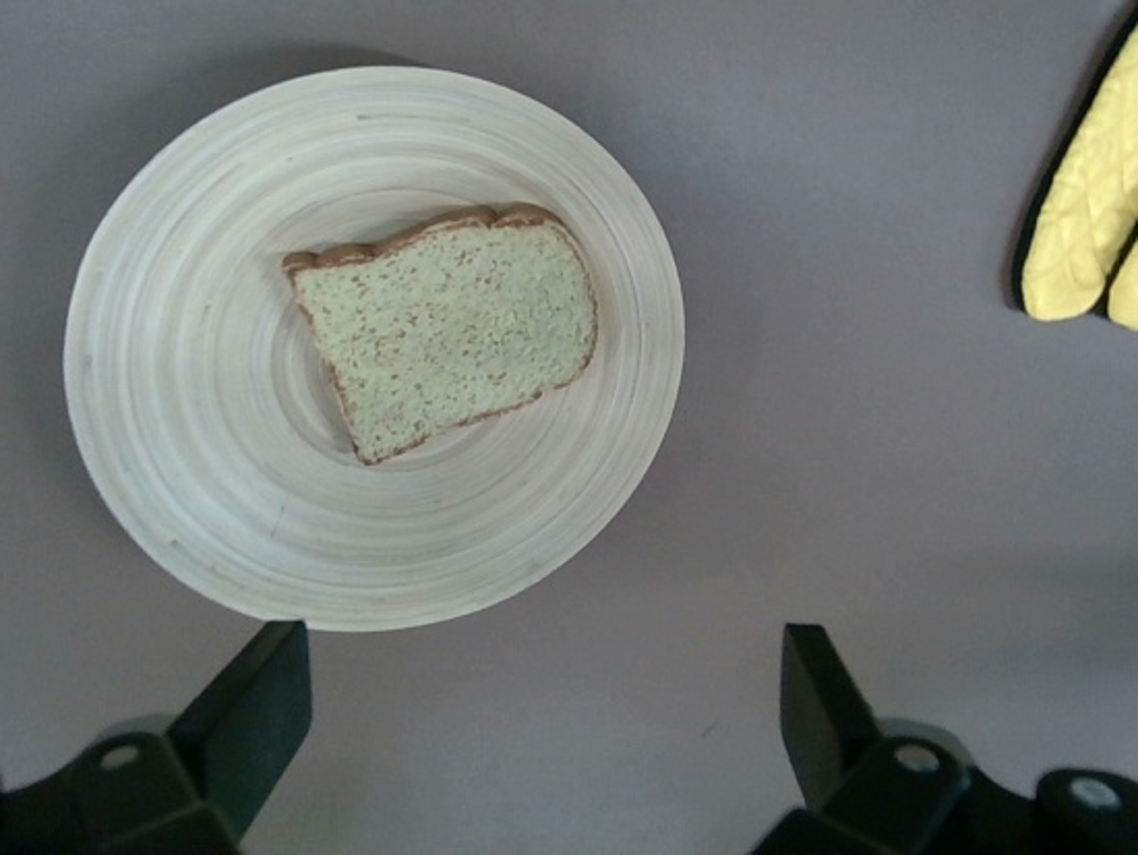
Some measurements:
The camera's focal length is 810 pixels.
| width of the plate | 0.297 metres |
